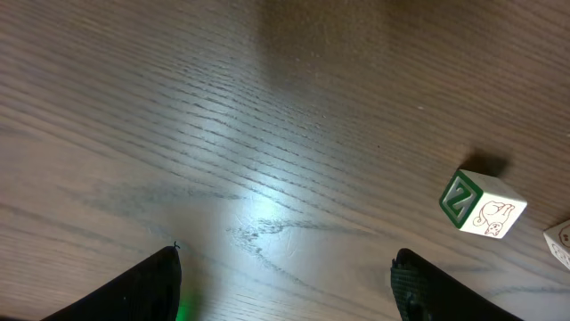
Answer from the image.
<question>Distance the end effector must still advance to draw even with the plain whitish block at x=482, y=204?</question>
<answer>0.071 meters.</answer>
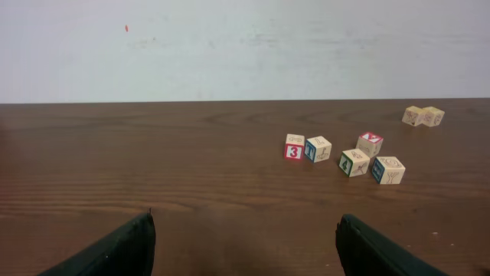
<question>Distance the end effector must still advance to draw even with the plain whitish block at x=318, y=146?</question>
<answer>0.274 meters.</answer>
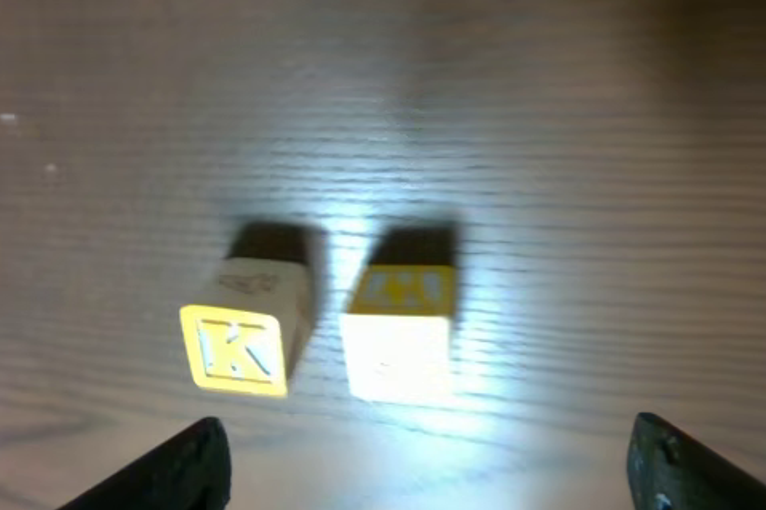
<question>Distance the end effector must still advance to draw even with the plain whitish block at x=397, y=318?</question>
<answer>0.050 meters.</answer>
